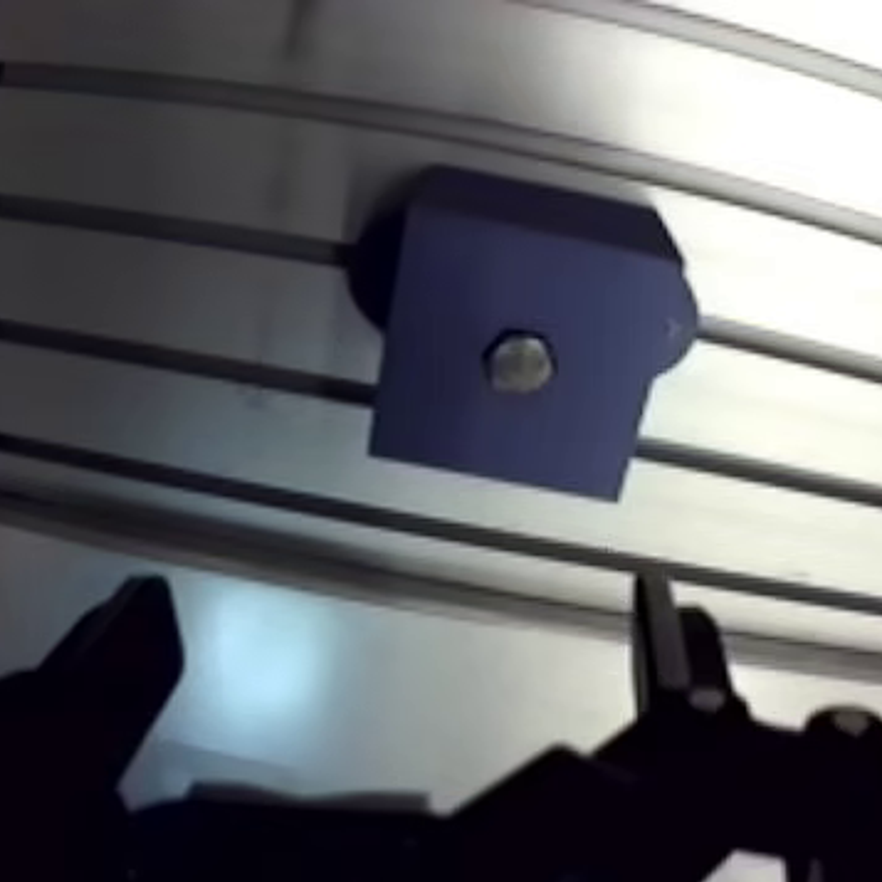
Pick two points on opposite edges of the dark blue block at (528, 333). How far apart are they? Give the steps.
True size ≈ 10.8 cm
Edge pixels: (361, 302), (676, 362)
Size in the image = √((676 - 361)² + (362 - 302)²) = 321 px
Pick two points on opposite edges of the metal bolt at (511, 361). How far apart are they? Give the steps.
True size ≈ 1.7 cm
Edge pixels: (487, 361), (552, 361)
Size in the image = 552 - 487 = 65 px
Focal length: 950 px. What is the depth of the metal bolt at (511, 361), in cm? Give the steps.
Depth = focal length × true size / size in the image = 950 × 1.7 / 65 = 24.8 cm
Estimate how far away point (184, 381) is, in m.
0.33
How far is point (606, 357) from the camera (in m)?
0.26
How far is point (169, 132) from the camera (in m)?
0.28
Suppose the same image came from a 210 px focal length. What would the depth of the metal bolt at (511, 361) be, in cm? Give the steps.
Depth = focal length × true size / size in the image = 210 × 1.7 / 65 = 5.5 cm
